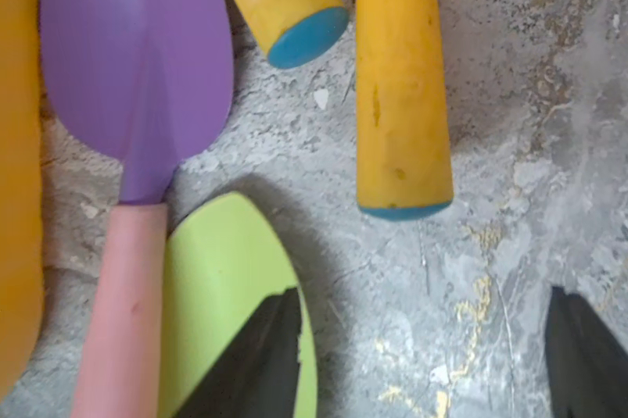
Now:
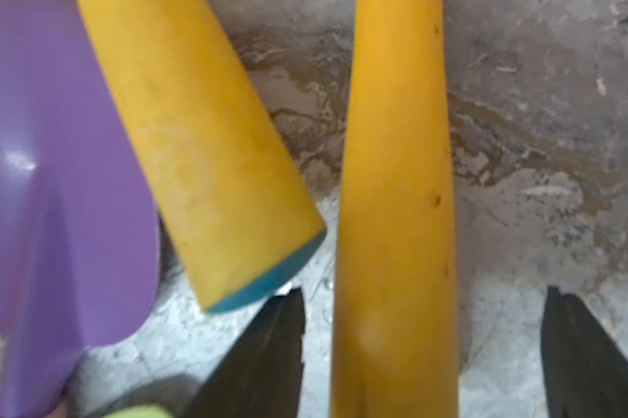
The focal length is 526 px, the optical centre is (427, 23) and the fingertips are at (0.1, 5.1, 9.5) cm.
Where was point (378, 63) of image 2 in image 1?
out of view
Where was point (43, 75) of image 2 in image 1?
out of view
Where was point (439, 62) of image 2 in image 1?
out of view
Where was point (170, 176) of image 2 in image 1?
out of view
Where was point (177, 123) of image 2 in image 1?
out of view
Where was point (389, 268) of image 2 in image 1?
[389, 15]
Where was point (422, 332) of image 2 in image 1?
[415, 53]
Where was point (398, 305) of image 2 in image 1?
[396, 35]
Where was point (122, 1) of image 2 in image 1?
out of view
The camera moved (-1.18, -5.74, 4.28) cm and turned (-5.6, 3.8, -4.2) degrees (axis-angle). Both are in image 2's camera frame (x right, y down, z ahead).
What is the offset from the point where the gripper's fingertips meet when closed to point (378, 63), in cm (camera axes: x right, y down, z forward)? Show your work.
Match in image 1: out of view, so can't triangulate
Depth ≈ 10.0 cm
Right of the camera = (x - centre x) · depth / focal length = (378 - 427) · 10.0 / 526 = -0.9 cm
Down from the camera = (y - centre y) · depth / focal length = (63 - 23) · 10.0 / 526 = 0.8 cm
Offset = (right, down, depth) - fingertips = (-0.9, 0.8, 10.0) - (0.1, 5.1, 9.5) = (-1.0, -4.3, 0.5) cm
Between the fingers? no
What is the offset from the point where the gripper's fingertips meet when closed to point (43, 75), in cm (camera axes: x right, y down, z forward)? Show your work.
Match in image 1: out of view, so can't triangulate
Depth ≈ 11.8 cm
Right of the camera = (x - centre x) · depth / focal length = (43 - 427) · 11.8 / 526 = -8.6 cm
Down from the camera = (y - centre y) · depth / focal length = (75 - 23) · 11.8 / 526 = 1.2 cm
Offset = (right, down, depth) - fingertips = (-8.6, 1.2, 11.8) - (0.1, 5.1, 9.5) = (-8.7, -3.9, 2.3) cm
Between the fingers? no
